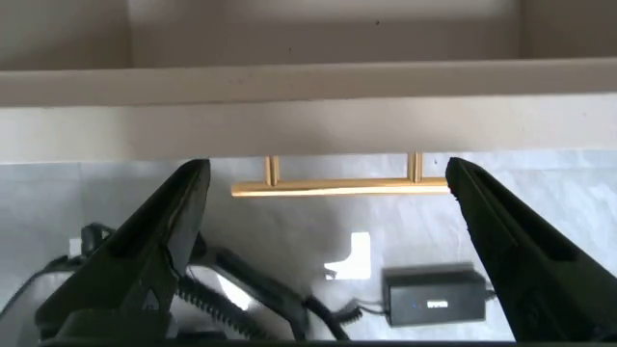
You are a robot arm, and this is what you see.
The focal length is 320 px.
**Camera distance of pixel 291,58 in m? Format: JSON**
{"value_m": 0.275}

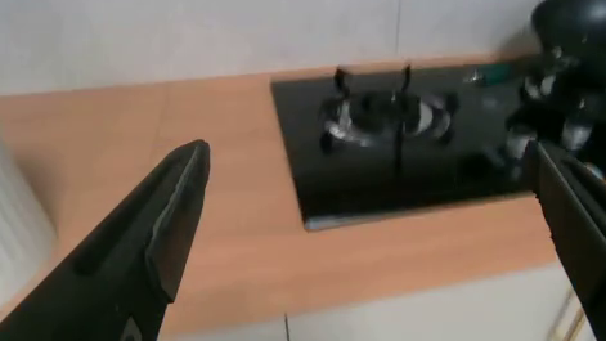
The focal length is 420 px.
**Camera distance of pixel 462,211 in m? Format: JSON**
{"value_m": 0.505}

